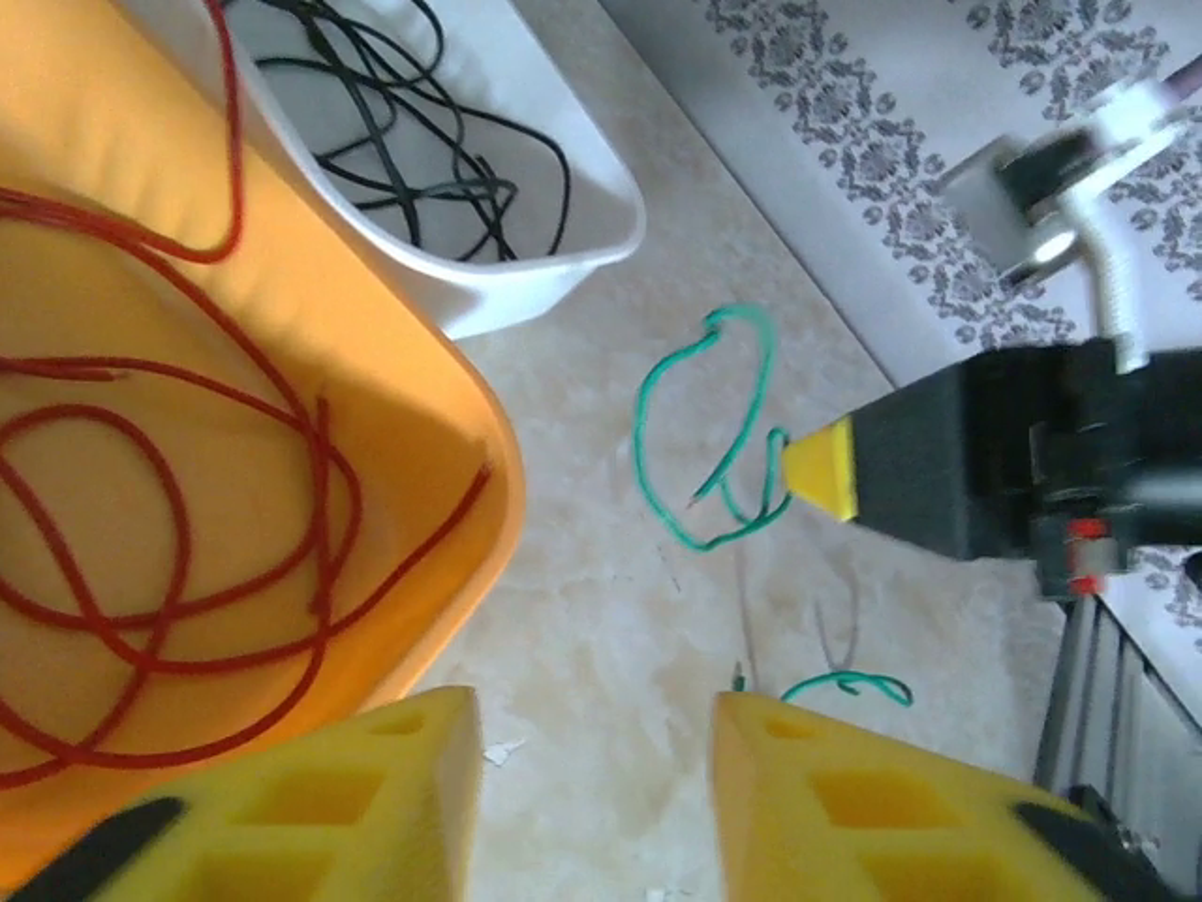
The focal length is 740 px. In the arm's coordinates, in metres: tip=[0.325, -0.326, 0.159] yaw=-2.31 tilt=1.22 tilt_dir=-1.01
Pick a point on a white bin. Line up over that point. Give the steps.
White bin: pixel (498, 70)
Going straight down, the gripper lands at: (266, 873)
Error right in the picture ≈ 0.001 m
Error up in the picture ≈ 0.327 m
Picture right, in the arm's axes = (cos(yaw), sin(yaw)) = (cos(-2.31), sin(-2.31)) = (-0.674, -0.739)
Picture up, in the arm's axes = (-sin(yaw), cos(yaw)) = (0.739, -0.674)
Move = error right × picture right + error up × picture up = 0.001 × (-0.674, -0.739) + 0.327 × (0.739, -0.674) = (0.241, -0.221) m
New position = tip + move = (0.325, -0.326) + (0.241, -0.221) = (0.566, -0.547) m
Distance to move = √(0.241² + (-0.221)²) = 0.327 m
Lined up to begin with (within 0.02 m)? 0.327 ≥ 0.02, so no
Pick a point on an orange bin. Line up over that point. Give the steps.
Orange bin: pixel (106, 130)
Going straight down, the gripper lands at: (266, 873)
Error right in the picture ≈ -0.109 m
Error up in the picture ≈ 0.181 m
Picture right, in the arm's axes = (cos(yaw), sin(yaw)) = (cos(-2.31), sin(-2.31)) = (-0.674, -0.739)
Picture up, in the arm's axes = (-sin(yaw), cos(yaw)) = (0.739, -0.674)
Move = error right × picture right + error up × picture up = -0.109 × (-0.674, -0.739) + 0.181 × (0.739, -0.674) = (0.207, -0.041) m
New position = tip + move = (0.325, -0.326) + (0.207, -0.041) = (0.532, -0.367) m
Distance to move = √(0.207² + (-0.041)²) = 0.211 m
Lined up to begin with (within 0.02 m)? 0.211 ≥ 0.02, so no
